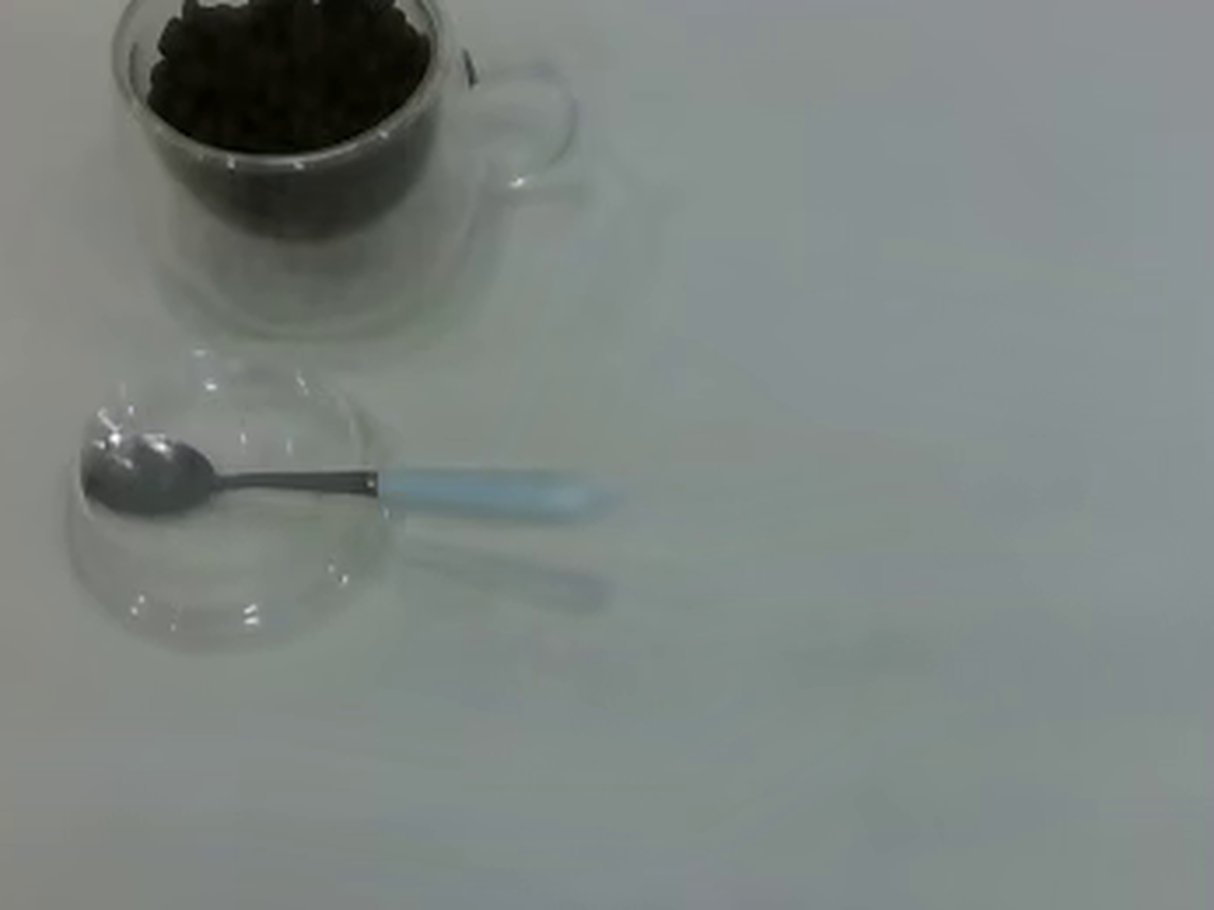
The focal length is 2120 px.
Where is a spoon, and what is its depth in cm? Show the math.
Pixel: (145, 474)
Endpoints: (81, 474), (592, 483)
Apparent size = sqrt((592 - 81)^2 + (483 - 474)^2) = 511 px
Actual size: about 13.5 cm
Distance from the camera = focal length * actual size / apparent size = 2120 * 13.5 / 511 = 56.0 cm
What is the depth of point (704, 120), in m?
0.65
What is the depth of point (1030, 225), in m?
0.62
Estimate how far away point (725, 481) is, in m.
0.57
